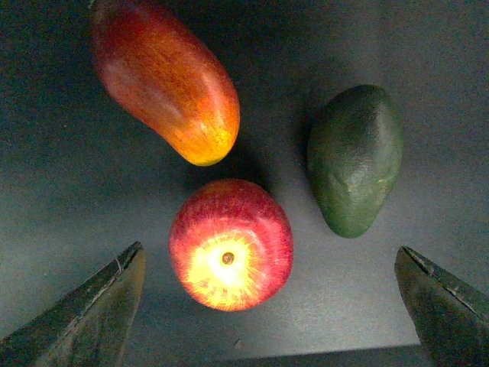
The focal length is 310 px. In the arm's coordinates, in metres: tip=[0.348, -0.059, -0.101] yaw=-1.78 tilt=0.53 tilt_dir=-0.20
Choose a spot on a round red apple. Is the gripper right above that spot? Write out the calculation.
Round red apple: pixel (231, 245)
Spot straight below the gripper: (258, 229)
Error right in the picture ≈ -0.015 m
Error up in the picture ≈ -0.008 m
Picture right, in the arm's axes = (cos(yaw), sin(yaw)) = (cos(-1.78), sin(-1.78)) = (-0.208, -0.978)
Picture up, in the arm's axes = (-sin(yaw), cos(yaw)) = (0.978, -0.208)
Move = error right × picture right + error up × picture up = -0.015 × (-0.208, -0.978) + (-0.008) × (0.978, -0.208) = (-0.005, 0.016) m
Goal = tip + move = (0.348, -0.059) + (-0.005, 0.016) = (0.343, -0.043) m
Length of the move = √((-0.005)² + 0.016²) = 0.017 m
Lined up (within 0.02 m)? 0.017 < 0.02, so yes
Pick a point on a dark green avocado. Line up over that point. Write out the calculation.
Dark green avocado: pixel (355, 160)
Spot straight below the gripper: (258, 229)
Error right in the picture ≈ 0.054 m
Error up in the picture ≈ 0.039 m
Picture right, in the arm's axes = (cos(yaw), sin(yaw)) = (cos(-1.78), sin(-1.78)) = (-0.208, -0.978)
Picture up, in the arm's axes = (-sin(yaw), cos(yaw)) = (0.978, -0.208)
Move = error right × picture right + error up × picture up = 0.054 × (-0.208, -0.978) + 0.039 × (0.978, -0.208) = (0.027, -0.061) m
Goal = tip + move = (0.348, -0.059) + (0.027, -0.061) = (0.375, -0.120) m
Length of the move = √(0.027² + (-0.061)²) = 0.067 m
Lined up already (within 0.02 m)? 0.067 ≥ 0.02, so no
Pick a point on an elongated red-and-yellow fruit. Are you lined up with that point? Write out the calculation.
Elongated red-and-yellow fruit: pixel (169, 76)
Spot straight below the gripper: (258, 229)
Error right in the picture ≈ -0.053 m
Error up in the picture ≈ 0.084 m
Picture right, in the arm's axes = (cos(yaw), sin(yaw)) = (cos(-1.78), sin(-1.78)) = (-0.208, -0.978)
Picture up, in the arm's axes = (-sin(yaw), cos(yaw)) = (0.978, -0.208)
Move = error right × picture right + error up × picture up = -0.053 × (-0.208, -0.978) + 0.084 × (0.978, -0.208) = (0.093, 0.034) m
Goal = tip + move = (0.348, -0.059) + (0.093, 0.034) = (0.441, -0.025) m
Length of the move = √(0.093² + 0.034²) = 0.099 m
Lined up (within 0.02 m)? 0.099 ≥ 0.02, so no
